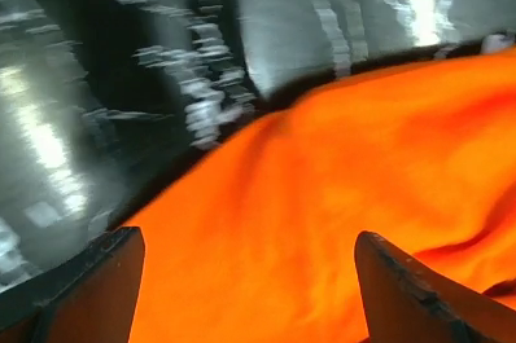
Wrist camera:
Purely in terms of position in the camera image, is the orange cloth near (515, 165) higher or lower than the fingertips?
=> Higher.
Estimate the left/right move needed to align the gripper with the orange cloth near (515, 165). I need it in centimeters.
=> Right 11.1 centimeters.
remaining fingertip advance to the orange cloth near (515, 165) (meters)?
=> 0.061 meters.
